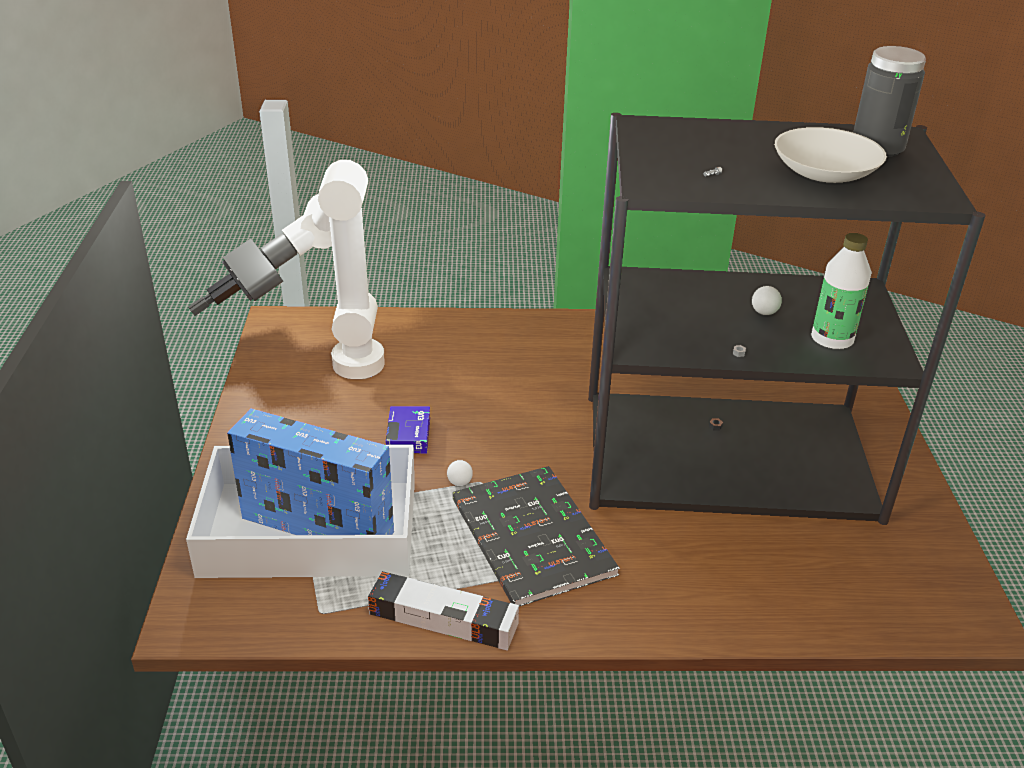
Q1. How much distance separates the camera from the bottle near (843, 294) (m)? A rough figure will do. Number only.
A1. 1.5

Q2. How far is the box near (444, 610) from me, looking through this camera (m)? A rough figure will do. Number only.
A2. 1.4

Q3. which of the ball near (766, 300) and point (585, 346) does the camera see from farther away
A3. point (585, 346)

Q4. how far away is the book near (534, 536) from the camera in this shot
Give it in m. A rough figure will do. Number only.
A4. 1.6

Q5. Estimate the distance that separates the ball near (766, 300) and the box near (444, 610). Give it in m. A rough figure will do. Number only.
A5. 0.6

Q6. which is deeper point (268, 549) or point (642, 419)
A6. point (642, 419)

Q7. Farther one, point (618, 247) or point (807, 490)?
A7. point (807, 490)

